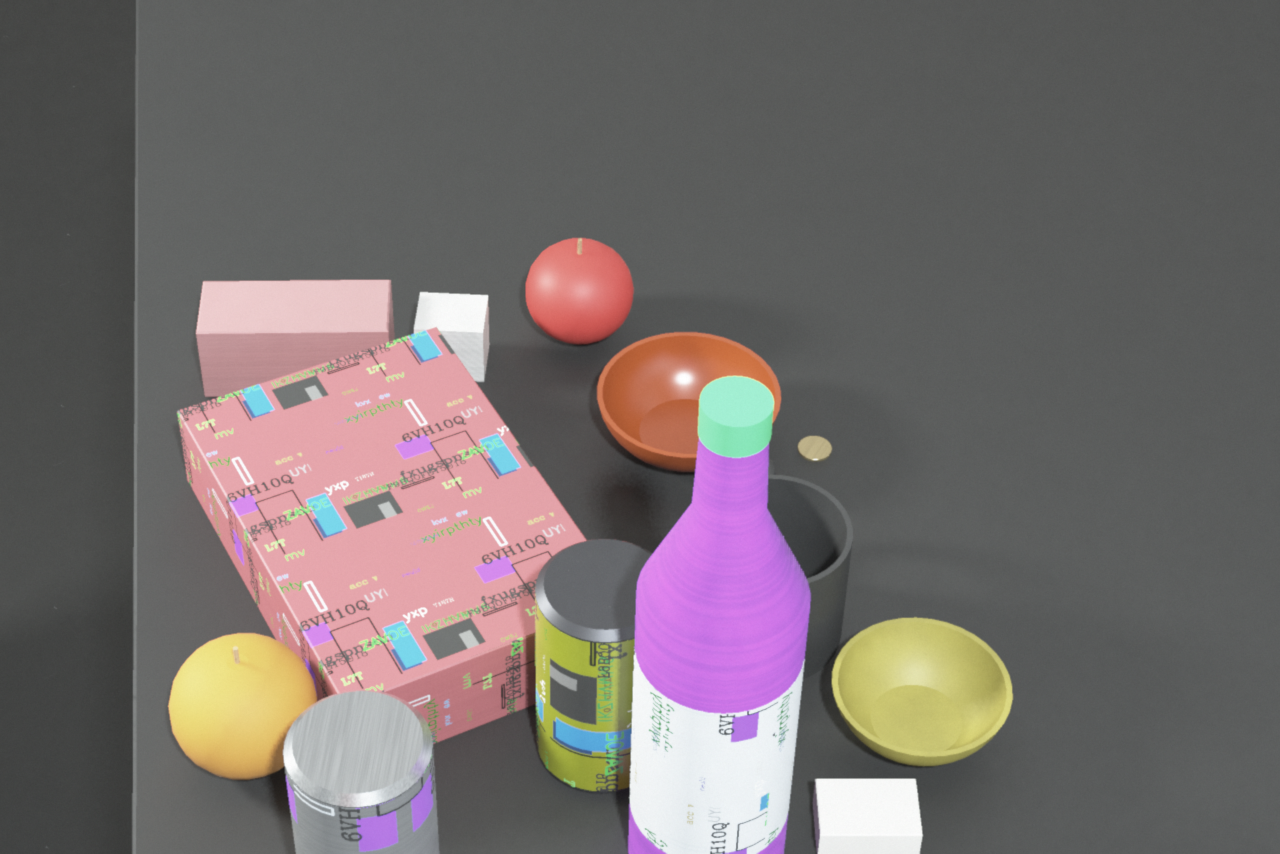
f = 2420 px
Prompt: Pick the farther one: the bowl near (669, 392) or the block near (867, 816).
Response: the bowl

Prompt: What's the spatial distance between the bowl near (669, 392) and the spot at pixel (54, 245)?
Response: 149 centimetres

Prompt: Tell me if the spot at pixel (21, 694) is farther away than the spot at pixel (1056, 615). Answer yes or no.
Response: yes

